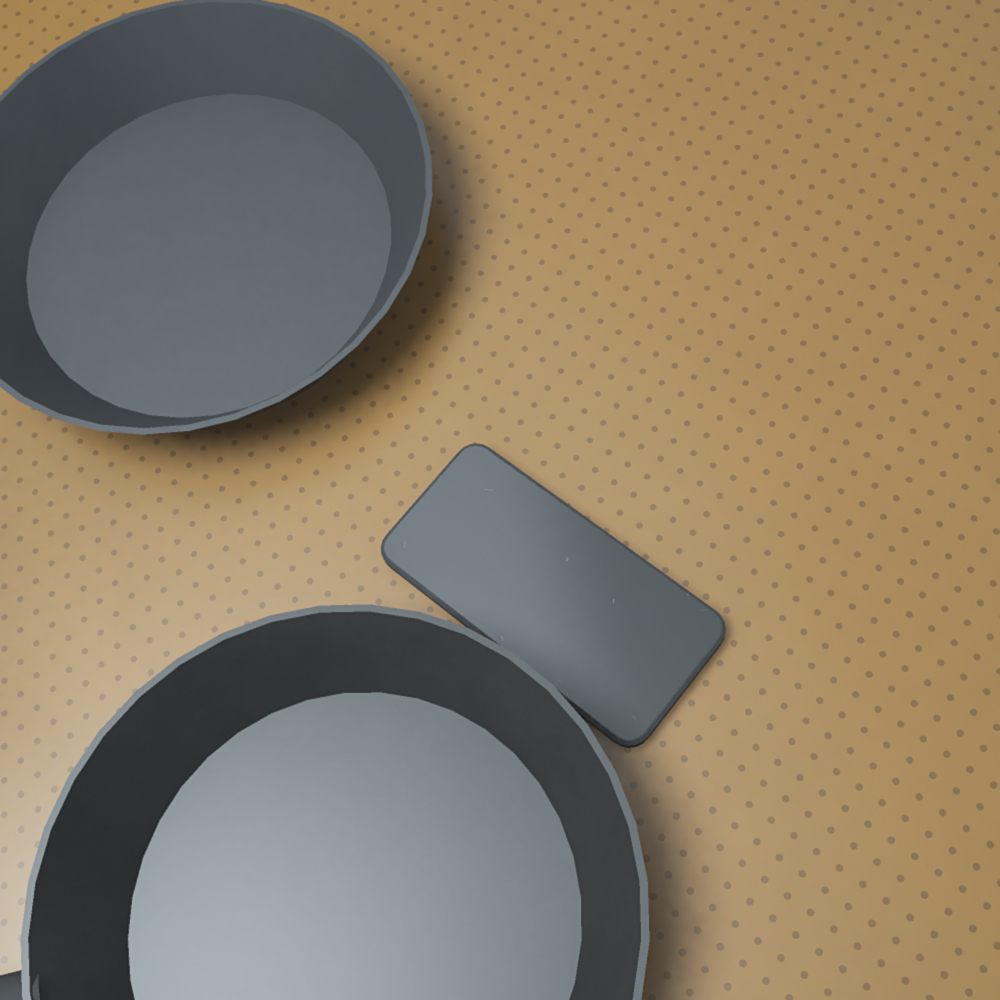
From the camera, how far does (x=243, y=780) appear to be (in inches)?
22.39

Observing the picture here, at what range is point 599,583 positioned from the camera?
0.579 metres

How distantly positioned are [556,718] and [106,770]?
18.3 centimetres

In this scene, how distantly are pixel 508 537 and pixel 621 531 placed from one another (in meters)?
0.050

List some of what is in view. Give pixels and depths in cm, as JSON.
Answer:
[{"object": "phone", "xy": [555, 593], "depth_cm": 57.9}]

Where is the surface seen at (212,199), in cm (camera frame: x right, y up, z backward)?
(-14.5, 15.2, -67.9)

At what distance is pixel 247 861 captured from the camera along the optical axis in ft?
1.825

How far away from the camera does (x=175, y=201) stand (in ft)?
2.236

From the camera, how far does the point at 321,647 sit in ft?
1.840

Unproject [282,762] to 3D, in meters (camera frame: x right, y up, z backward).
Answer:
(-0.092, -0.111, -0.570)

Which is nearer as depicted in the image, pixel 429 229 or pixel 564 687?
pixel 564 687

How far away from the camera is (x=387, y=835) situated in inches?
21.80

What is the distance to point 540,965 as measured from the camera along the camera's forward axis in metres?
0.529

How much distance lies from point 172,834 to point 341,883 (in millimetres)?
76

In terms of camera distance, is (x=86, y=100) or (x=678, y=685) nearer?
(x=678, y=685)

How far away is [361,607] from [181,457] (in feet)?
0.464

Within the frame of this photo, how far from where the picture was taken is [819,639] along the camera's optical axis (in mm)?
568

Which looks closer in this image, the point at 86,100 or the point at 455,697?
the point at 455,697
